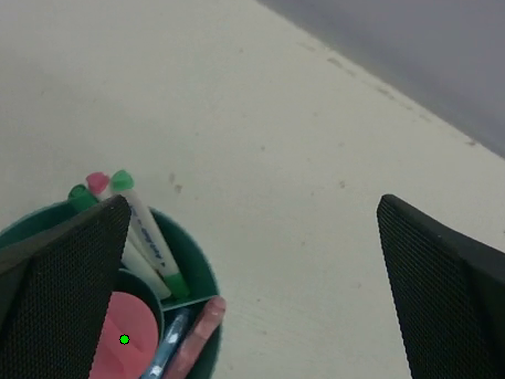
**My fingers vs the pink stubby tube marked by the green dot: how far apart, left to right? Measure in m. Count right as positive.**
-0.056

